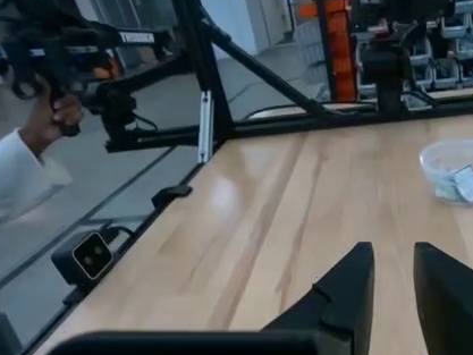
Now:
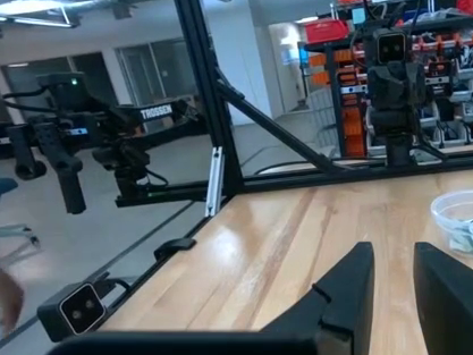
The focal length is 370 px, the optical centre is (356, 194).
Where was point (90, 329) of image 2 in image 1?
[101, 274]
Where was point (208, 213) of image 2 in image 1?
[201, 160]
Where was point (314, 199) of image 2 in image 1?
[305, 145]
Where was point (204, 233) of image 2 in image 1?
[199, 179]
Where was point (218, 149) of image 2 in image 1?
[206, 93]
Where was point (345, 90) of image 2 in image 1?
[334, 23]
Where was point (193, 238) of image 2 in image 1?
[189, 185]
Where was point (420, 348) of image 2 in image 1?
[405, 288]
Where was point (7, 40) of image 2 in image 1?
out of view
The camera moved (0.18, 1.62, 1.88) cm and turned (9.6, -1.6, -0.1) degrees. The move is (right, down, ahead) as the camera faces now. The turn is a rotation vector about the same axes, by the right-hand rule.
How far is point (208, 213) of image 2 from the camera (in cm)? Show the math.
Match in image 1: (201, 160)
Lens distortion: small
Corrected for the turn = (201, 160) rotated by (-9.6, 1.6, 0.1) degrees = (213, 222)
Disparity in y = 222 − 213 = 9 px, too small to triangulate
Depth by eye ≈ 69.1 cm
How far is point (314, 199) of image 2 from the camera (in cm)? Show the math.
Match in image 1: (305, 145)
Lens distortion: small
Corrected for the turn = (305, 145) rotated by (-9.6, 1.6, 0.1) degrees = (316, 207)
Disparity in y = 207 − 199 = 8 px, too small to triangulate
Depth by eye ≈ 70.1 cm
